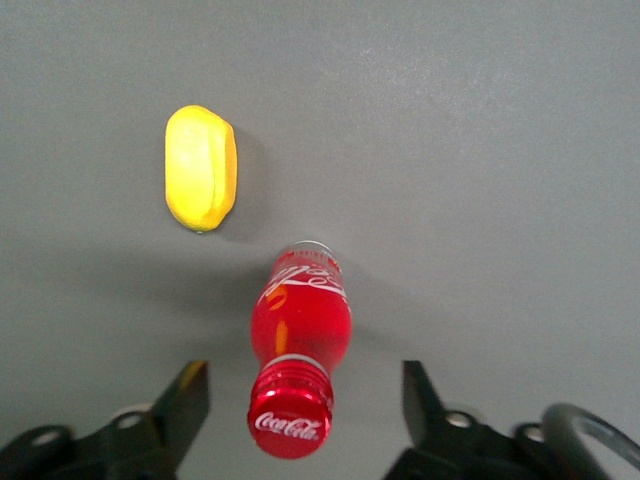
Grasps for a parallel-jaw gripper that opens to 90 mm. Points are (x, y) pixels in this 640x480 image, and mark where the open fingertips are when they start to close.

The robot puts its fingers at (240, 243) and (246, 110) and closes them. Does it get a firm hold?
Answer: No

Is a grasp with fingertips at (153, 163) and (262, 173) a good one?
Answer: Yes

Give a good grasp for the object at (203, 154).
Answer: [[162, 166], [253, 177]]

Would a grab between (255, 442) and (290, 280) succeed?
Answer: Yes

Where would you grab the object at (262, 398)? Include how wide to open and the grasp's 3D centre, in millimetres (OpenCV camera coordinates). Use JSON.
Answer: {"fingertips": [[225, 363], [361, 372]], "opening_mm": 48, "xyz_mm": [-11, 45, 136]}

